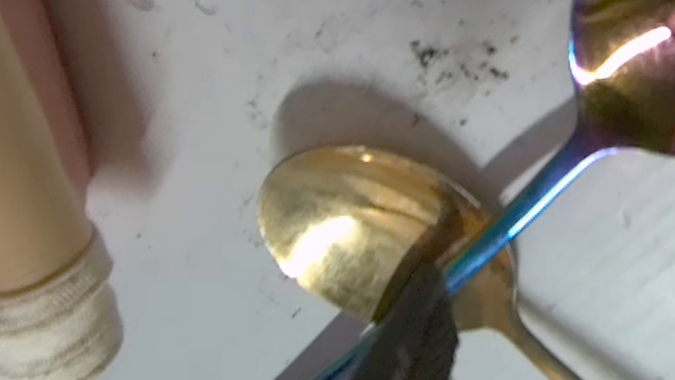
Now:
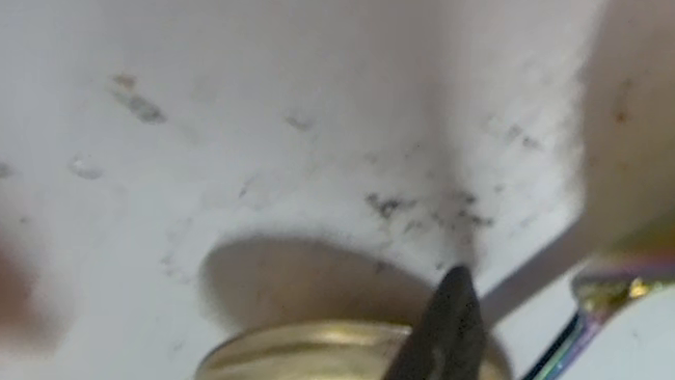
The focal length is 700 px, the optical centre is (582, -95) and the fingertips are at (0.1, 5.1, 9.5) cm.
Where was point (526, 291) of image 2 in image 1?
[530, 158]
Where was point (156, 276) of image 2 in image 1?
[242, 119]
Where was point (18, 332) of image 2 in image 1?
[129, 174]
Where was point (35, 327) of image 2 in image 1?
[143, 169]
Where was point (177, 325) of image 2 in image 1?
[250, 173]
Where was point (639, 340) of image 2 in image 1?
[621, 211]
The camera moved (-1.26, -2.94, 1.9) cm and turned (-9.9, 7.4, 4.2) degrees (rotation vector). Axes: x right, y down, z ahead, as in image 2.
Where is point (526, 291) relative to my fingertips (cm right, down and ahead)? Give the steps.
Same point in image 1: (530, 158)
Lens distortion: small
With the camera's turn undone = (530, 158) rotated by (9.9, -7.4, -4.2) degrees = (456, 37)
Parallax in y = 37 - 291 = -254 px
Pixels from centre = 37 - (-95) = 132 px
Depth = (focal length * move down - pixels from centre * move ahead) / parallax = (700 * (-2.94) - 132 * 1.9) / (-254) = (-2058 - 250.8) / (-254) = -2308.8 / (-254) = 9.1 cm
Right of the camera ~ -0.7 cm
Down from the camera ~ 4.7 cm
From the fingertips = (right, down, depth) - fingertips = (-0.7, 4.7, 9.1) - (0.1, 5.1, 9.5) = (-0.8, -0.4, -0.4) cm
Between the fingers? yes
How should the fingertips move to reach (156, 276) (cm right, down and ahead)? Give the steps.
Same point in image 1: (242, 119)
Lens distortion: small
With the camera's turn undone = (242, 119) rotated by (9.9, -7.4, -4.2) degrees = (153, 31)
Parallax in y = 31 - 276 = -245 px
Pixels from centre = 31 - (-95) = 126 px
Depth = (focal length * move down - pixels from centre * move ahead) / parallax = (700 * (-2.94) - 126 * 1.9) / (-245) = (-2058 - 239.4) / (-245) = -2297.4 / (-245) = 9.4 cm
Right of the camera ~ -5.7 cm
Down from the camera ~ 4.7 cm
From the fingertips = (right, down, depth) - fingertips = (-5.7, 4.7, 9.4) - (0.1, 5.1, 9.5) = (-5.8, -0.4, -0.1) cm
Between the fingers? no
